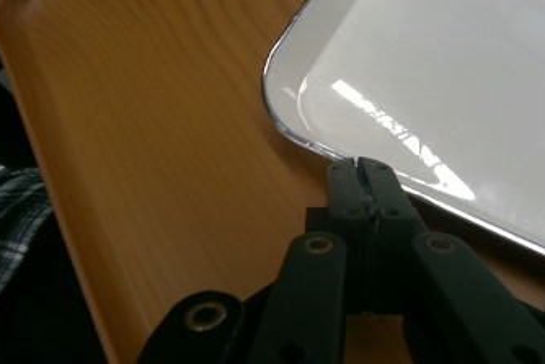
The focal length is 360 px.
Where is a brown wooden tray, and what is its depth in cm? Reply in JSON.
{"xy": [144, 136], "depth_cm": 15.5}
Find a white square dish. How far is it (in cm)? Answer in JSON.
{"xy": [511, 95], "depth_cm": 12.4}
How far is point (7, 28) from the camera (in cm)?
19.6
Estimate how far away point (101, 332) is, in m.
0.114
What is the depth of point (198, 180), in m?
0.141
